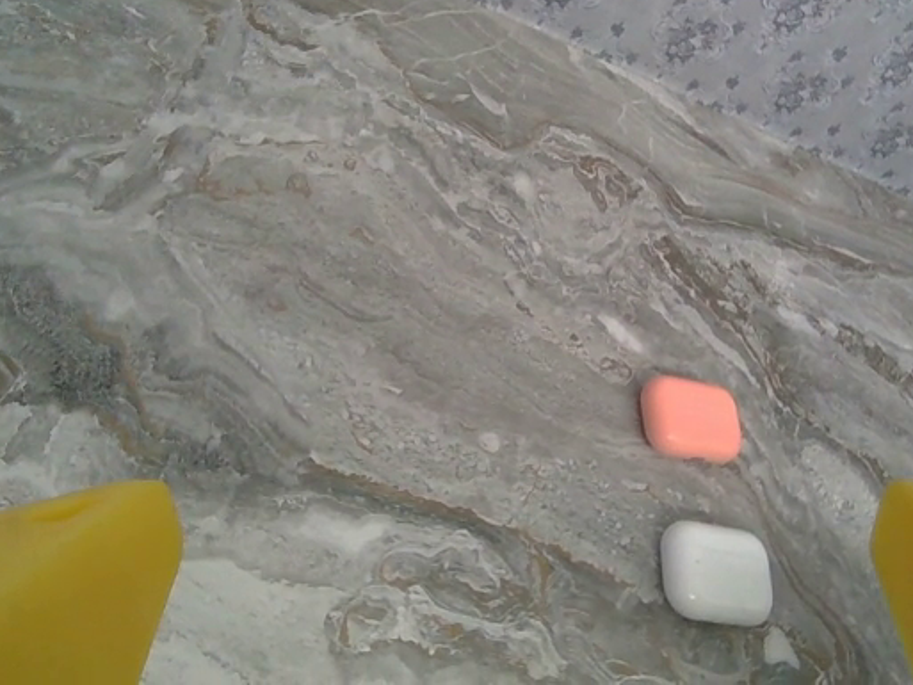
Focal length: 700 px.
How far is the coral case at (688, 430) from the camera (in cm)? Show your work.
Real span: about 4.4 cm
Edges: (685, 458), (695, 381)
Span in pixels = sqrt((695 - 685)^2 + (458 - 381)^2) = 78 px
Depth = focal length * real span / span in pixels = 700 * 4.4 / 78 = 39.5 cm
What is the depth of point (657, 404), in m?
0.37
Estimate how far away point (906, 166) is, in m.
0.66
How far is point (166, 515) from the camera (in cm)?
9.2
